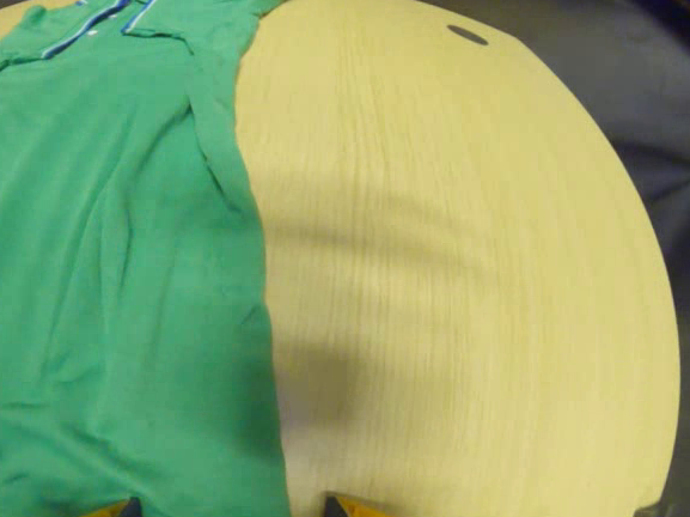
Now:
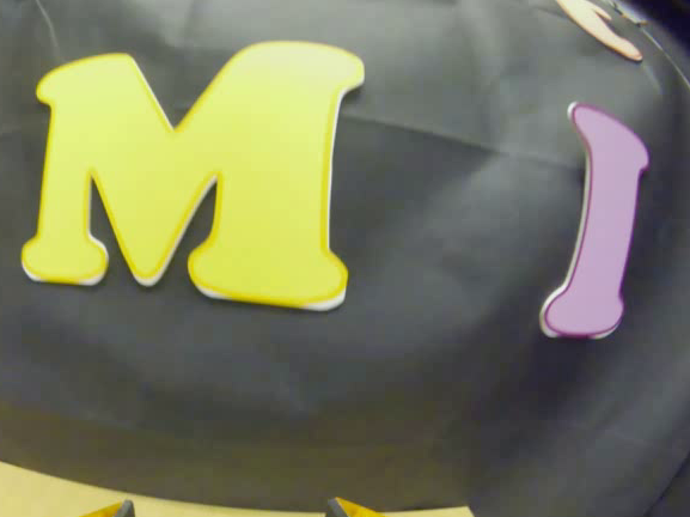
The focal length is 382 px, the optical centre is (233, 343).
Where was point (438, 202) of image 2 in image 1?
hidden
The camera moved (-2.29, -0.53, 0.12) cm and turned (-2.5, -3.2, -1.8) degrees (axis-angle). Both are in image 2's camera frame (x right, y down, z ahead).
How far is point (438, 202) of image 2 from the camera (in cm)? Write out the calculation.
Match in image 1: hidden, so can't triangulate
Estimated depth ≈ 34.4 cm
